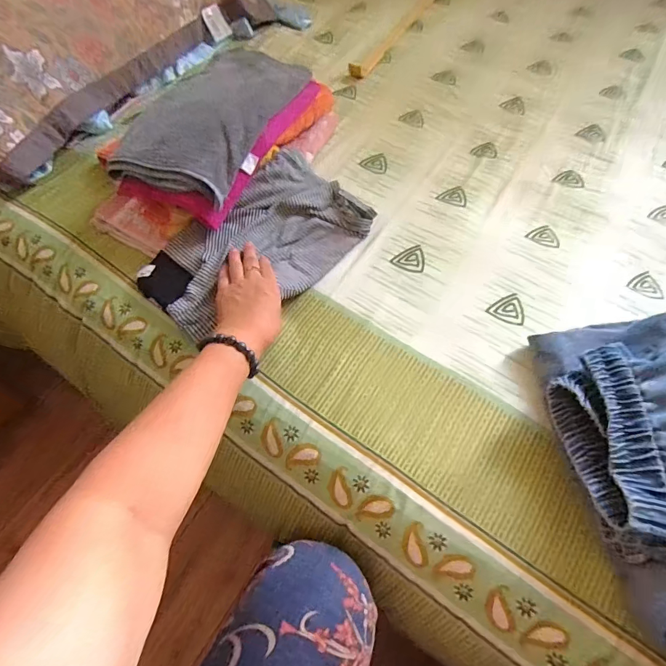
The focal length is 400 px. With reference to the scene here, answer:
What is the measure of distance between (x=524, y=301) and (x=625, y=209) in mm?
260

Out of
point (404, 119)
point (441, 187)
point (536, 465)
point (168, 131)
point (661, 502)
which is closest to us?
point (661, 502)

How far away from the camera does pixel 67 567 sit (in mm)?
233

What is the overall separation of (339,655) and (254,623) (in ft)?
0.255

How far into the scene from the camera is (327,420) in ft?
1.540

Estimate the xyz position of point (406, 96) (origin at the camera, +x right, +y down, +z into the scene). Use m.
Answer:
(0.141, -0.454, 0.760)

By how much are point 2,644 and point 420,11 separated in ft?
3.968

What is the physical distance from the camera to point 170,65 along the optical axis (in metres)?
0.781

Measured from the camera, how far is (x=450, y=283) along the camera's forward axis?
1.785 feet

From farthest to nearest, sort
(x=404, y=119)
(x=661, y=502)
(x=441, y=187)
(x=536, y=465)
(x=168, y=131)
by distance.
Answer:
1. (x=404, y=119)
2. (x=441, y=187)
3. (x=168, y=131)
4. (x=536, y=465)
5. (x=661, y=502)

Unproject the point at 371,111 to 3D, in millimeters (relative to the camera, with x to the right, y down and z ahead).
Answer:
(71, -408, 730)

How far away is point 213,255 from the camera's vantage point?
0.549 m

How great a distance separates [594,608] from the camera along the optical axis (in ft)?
1.253

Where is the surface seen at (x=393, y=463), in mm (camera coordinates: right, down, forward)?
(67, 147, 444)

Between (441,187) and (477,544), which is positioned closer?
(477,544)

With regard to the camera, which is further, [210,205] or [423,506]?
[210,205]

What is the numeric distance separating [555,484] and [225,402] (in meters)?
0.365

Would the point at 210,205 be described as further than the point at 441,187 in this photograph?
No

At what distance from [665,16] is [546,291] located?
898 millimetres

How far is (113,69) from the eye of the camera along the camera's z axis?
685 mm

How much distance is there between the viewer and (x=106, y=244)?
574 millimetres

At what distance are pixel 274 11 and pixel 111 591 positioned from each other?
1.086 metres

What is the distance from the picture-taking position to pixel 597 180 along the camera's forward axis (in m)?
0.644
